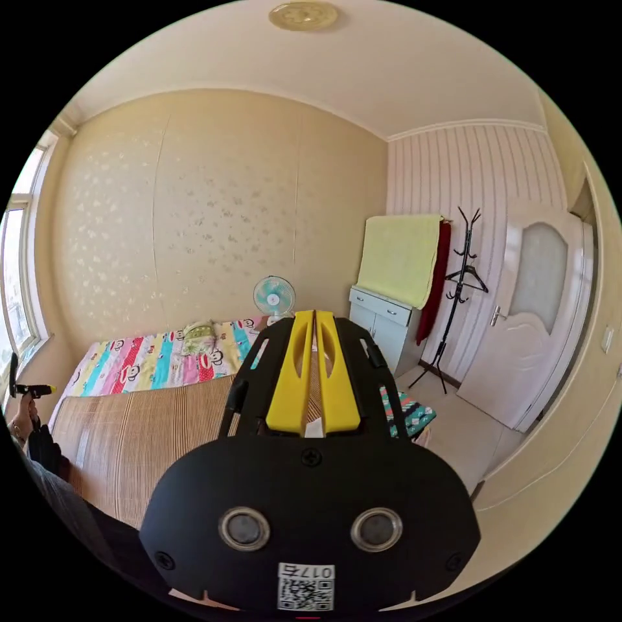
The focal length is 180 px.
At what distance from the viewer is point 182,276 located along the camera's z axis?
1528 millimetres

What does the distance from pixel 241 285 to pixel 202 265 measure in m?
0.466

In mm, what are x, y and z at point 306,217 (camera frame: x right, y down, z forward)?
(-4, -1115, 1846)

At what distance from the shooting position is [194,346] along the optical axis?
55.53 inches

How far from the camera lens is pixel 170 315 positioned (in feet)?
5.213

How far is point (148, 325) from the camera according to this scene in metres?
1.499

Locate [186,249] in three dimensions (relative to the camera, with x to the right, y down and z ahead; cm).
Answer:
(-116.8, -66.1, 145.7)

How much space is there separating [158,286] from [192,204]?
34.36 inches

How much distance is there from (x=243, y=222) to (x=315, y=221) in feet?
2.627

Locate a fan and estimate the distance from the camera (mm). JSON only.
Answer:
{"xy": [274, 297], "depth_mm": 1678}

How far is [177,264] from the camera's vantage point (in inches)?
57.79

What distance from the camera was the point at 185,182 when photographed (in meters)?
1.200

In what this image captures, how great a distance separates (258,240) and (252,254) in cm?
16.6

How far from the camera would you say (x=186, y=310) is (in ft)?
5.454

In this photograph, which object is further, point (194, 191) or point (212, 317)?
point (212, 317)

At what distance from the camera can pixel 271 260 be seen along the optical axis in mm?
1881

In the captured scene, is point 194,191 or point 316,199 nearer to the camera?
point 194,191

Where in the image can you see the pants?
(61, 489)
